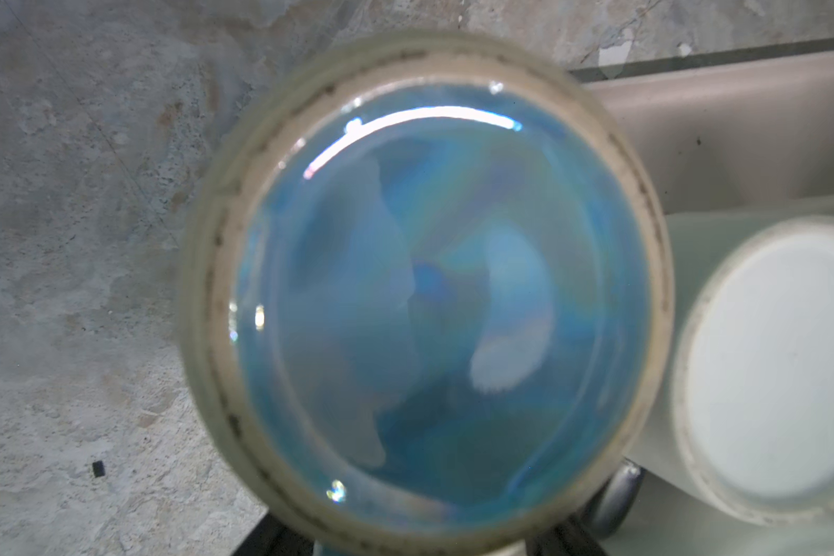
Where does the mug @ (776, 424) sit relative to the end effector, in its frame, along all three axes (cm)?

8.3 cm right, then 2.6 cm up, then 0.3 cm back

